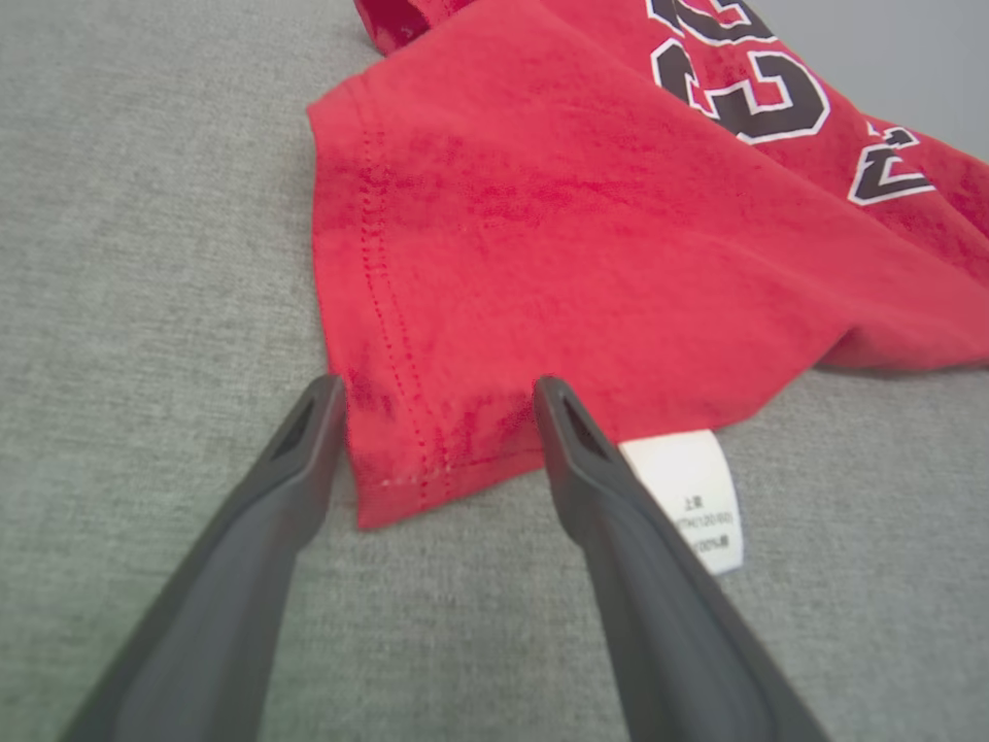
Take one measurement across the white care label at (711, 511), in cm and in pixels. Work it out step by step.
True size: about 3.2 cm
Endpoints: (662, 436), (743, 560)
Apparent size = sqrt((743 - 662)^2 + (560 - 436)^2) = 148 px
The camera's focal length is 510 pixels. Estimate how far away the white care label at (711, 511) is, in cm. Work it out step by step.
Depth = focal length * true size / apparent size = 510 * 3.2 / 148 = 11.0 cm
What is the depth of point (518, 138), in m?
0.15
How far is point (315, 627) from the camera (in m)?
0.09
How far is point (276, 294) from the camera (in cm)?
11.7
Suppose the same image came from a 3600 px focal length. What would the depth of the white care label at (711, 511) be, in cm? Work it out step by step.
Depth = focal length * true size / apparent size = 3600 * 3.2 / 148 = 77.8 cm
